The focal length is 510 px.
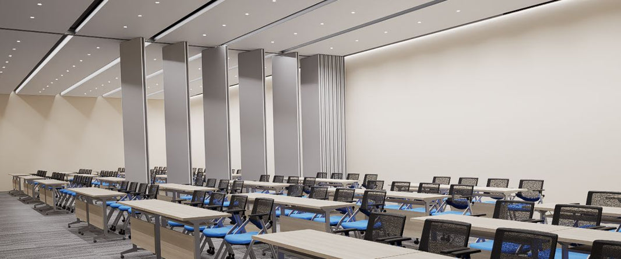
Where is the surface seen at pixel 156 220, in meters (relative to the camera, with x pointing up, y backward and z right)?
(-1.12, -6.29, -1.88)

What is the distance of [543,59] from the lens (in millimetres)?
11078

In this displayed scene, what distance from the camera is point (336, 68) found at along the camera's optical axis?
53.5ft

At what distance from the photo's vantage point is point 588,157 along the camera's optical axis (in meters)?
10.2

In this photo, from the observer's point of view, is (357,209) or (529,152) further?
(529,152)

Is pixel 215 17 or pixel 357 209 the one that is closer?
pixel 357 209

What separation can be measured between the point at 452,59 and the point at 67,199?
10.6 meters

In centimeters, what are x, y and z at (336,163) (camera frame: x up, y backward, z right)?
(-106, -1620, 82)

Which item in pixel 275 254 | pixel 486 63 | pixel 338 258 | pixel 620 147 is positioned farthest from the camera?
pixel 486 63

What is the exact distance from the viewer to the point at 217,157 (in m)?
14.4

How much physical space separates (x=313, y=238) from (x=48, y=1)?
804cm

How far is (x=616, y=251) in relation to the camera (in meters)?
2.73

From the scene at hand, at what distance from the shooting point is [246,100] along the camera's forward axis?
49.5ft

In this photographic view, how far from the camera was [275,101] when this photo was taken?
15.8 metres

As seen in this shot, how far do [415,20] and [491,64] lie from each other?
6.79 feet

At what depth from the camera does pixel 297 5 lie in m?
10.7

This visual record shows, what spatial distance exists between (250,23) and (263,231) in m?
7.09

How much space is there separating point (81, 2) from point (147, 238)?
5357 mm

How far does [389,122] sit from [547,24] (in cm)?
521

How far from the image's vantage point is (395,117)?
1470 centimetres

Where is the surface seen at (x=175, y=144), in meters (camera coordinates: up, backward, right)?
(-0.40, -13.78, -3.62)

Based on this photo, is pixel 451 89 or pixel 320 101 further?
pixel 320 101

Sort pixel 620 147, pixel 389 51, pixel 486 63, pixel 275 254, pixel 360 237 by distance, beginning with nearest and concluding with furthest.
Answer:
1. pixel 275 254
2. pixel 360 237
3. pixel 620 147
4. pixel 486 63
5. pixel 389 51
